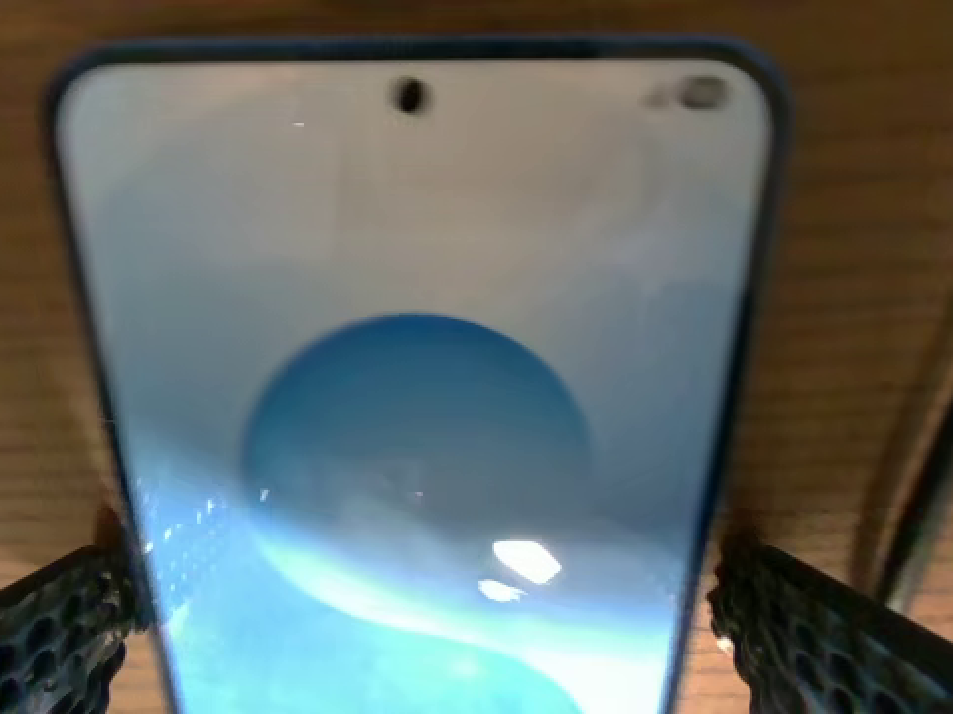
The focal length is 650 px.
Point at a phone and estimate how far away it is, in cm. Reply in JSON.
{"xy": [421, 235], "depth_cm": 7.6}
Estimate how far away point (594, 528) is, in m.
0.090
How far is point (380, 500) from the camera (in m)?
0.086
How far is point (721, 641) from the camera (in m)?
0.099
